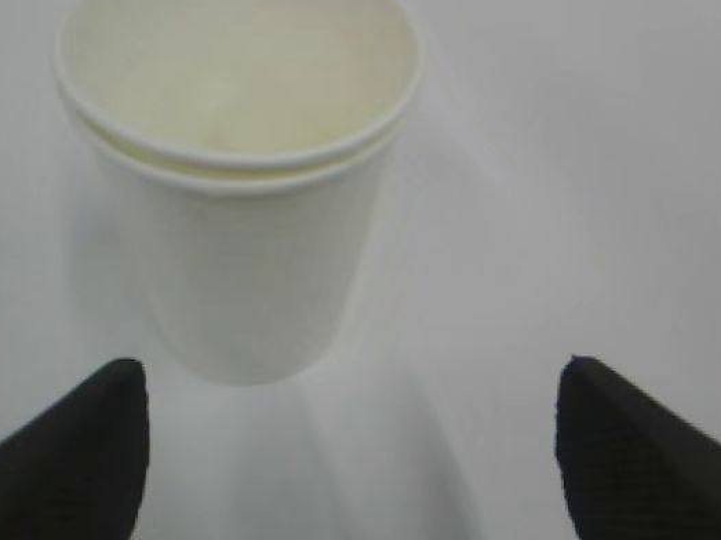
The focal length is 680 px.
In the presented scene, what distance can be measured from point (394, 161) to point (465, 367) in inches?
3.24

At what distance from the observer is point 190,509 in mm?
152

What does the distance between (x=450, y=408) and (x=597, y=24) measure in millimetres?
216

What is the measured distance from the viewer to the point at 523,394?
0.586 ft

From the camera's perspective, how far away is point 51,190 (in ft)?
0.688

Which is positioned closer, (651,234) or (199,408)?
(199,408)

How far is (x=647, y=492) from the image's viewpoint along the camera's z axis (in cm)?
8.6

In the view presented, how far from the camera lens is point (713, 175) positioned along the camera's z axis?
0.801 ft

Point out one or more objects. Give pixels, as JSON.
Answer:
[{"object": "paper cup", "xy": [241, 157]}]

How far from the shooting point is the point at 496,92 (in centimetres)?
26.5

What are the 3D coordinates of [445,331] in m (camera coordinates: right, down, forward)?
(0.024, 0.017, 0.189)

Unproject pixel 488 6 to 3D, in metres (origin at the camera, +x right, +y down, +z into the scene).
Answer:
(0.059, -0.121, 0.309)

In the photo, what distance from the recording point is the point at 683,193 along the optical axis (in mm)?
236

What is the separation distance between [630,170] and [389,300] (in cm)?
10.9

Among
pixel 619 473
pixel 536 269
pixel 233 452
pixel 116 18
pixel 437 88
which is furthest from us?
pixel 437 88

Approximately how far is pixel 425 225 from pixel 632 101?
11.5cm

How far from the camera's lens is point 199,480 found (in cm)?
15.6

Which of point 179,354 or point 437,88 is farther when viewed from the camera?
point 437,88
